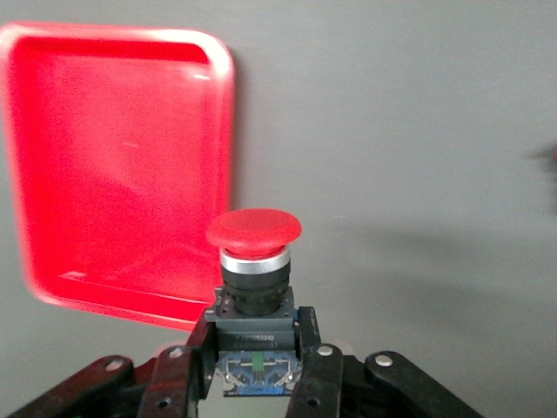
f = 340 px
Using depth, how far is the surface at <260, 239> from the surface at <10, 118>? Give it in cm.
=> I get 41.8 centimeters.
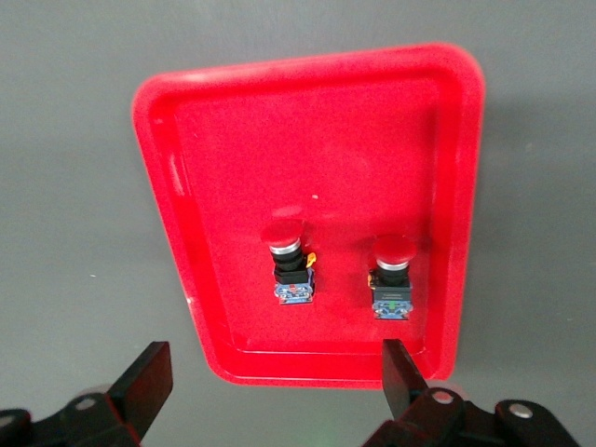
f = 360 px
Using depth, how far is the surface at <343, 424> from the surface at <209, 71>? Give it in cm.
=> I get 44.2 centimeters.
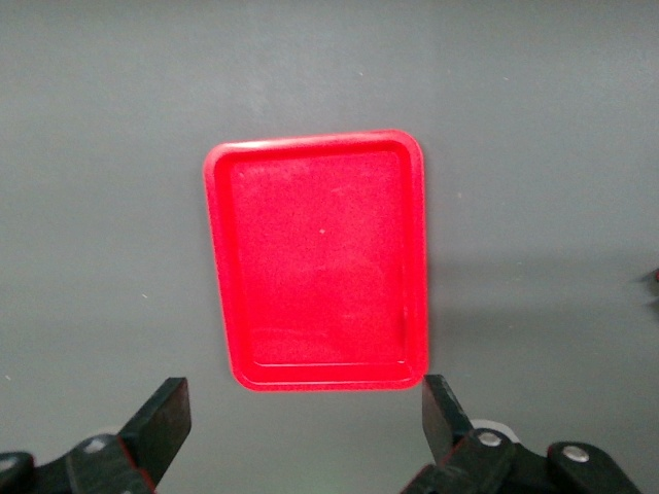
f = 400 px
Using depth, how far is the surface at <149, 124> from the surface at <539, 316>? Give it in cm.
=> I get 56.2 centimeters.
